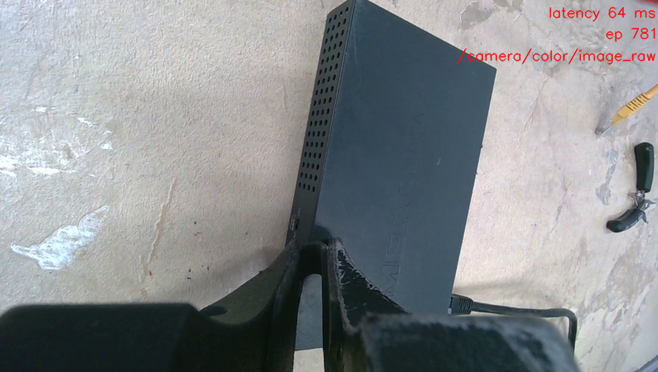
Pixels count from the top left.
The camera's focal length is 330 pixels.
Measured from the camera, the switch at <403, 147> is 16.2 cm away.
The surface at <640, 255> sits 39.9 cm from the camera.
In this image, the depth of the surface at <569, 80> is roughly 27.4 cm.
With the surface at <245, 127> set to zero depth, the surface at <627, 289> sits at 24.4 cm.
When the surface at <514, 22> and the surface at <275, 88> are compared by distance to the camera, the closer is the surface at <275, 88>.
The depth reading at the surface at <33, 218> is 11.7 cm.
